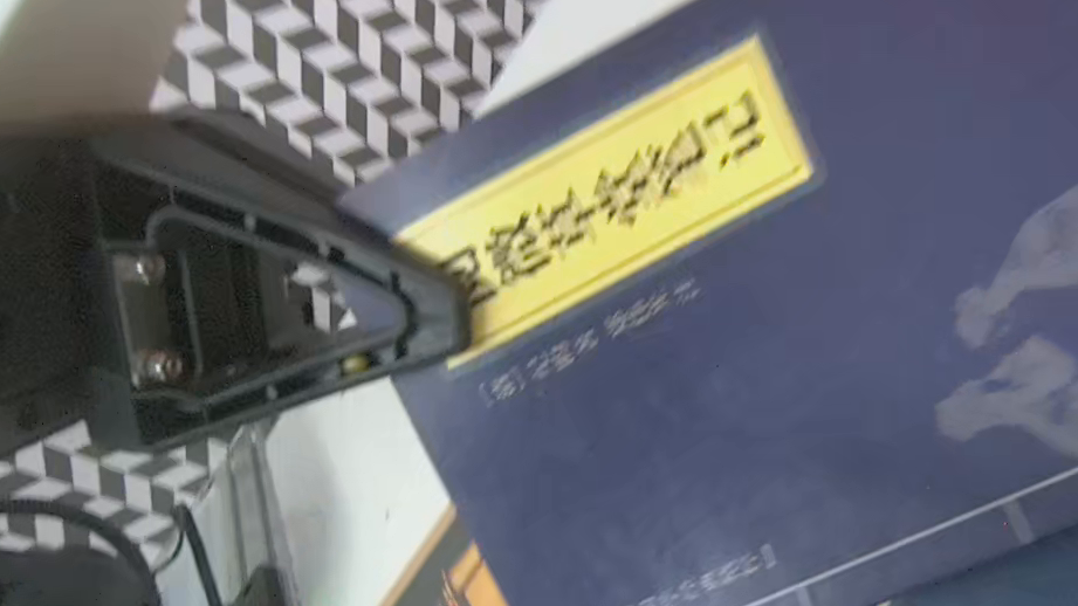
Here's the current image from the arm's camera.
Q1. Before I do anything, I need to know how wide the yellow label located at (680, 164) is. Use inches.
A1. 1.3

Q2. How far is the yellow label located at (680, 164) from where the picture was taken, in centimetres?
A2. 17.7

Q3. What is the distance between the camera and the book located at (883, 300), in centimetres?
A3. 17.3

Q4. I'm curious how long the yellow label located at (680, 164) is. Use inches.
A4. 3.3

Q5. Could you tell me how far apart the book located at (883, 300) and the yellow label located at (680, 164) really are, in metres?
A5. 0.053

